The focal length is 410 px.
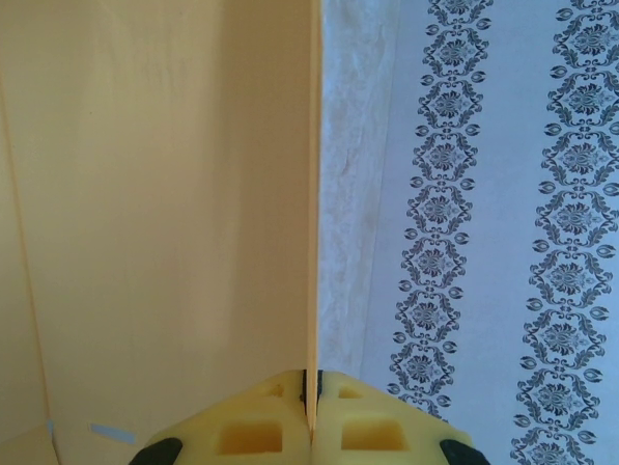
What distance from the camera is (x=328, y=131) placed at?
34.2 centimetres

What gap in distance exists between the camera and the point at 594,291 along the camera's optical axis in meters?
0.388

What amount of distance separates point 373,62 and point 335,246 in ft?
0.662

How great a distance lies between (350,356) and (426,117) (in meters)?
0.283

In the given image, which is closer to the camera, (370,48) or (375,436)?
(375,436)

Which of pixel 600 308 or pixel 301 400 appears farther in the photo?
pixel 600 308

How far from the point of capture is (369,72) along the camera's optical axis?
0.418m

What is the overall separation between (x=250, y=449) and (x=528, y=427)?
434 mm

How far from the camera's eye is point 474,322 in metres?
0.432

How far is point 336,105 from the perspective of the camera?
353mm

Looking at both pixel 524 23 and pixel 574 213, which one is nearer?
pixel 574 213

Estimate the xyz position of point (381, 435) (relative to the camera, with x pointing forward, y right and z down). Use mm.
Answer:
(70, 13, 36)

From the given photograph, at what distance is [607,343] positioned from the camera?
1.250 feet

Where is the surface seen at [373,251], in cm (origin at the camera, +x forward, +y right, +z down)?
(48.1, 7.6, 2.3)

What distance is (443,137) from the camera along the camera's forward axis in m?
0.460

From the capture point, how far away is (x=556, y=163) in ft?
1.348

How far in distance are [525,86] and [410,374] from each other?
0.334m
